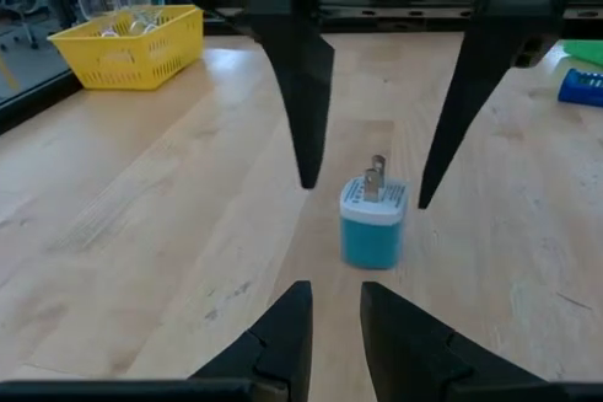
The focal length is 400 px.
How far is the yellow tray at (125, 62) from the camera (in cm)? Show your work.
True span ≈ 15.7 cm
Edge pixels: (59, 50), (202, 46)
Span in the image = √((202 - 59)² + (50 - 46)²) = 143 px
Depth = focal length × true span / span in the image = 400 × 15.7 / 143 = 43.9 cm
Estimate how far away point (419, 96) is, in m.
0.356
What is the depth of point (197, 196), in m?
0.257
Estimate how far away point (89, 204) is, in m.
0.259
